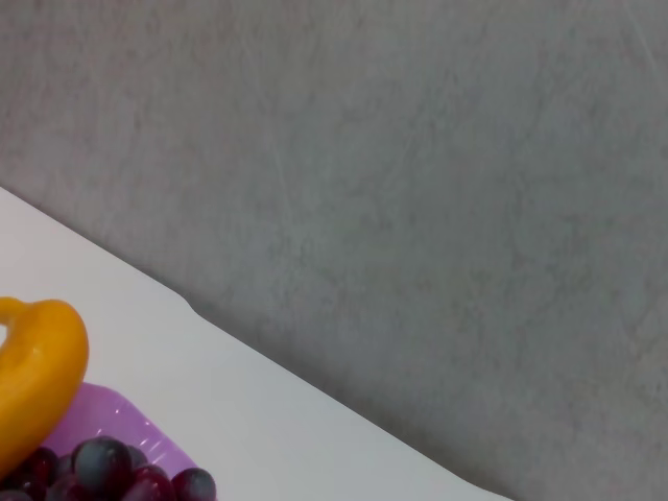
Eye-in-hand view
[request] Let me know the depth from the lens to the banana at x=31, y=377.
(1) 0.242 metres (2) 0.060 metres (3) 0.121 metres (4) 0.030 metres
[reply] (1) 0.242 metres
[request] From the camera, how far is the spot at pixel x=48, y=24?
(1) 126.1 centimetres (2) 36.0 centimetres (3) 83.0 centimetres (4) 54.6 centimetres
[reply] (3) 83.0 centimetres
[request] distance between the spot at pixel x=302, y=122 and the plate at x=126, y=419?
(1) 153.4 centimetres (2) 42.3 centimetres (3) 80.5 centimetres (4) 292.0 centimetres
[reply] (2) 42.3 centimetres
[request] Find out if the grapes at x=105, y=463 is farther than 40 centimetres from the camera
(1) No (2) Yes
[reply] (1) No
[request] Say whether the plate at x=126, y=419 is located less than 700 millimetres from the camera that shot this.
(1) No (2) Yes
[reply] (2) Yes
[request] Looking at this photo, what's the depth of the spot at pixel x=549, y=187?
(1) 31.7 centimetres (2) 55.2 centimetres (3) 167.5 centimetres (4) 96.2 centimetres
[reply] (2) 55.2 centimetres
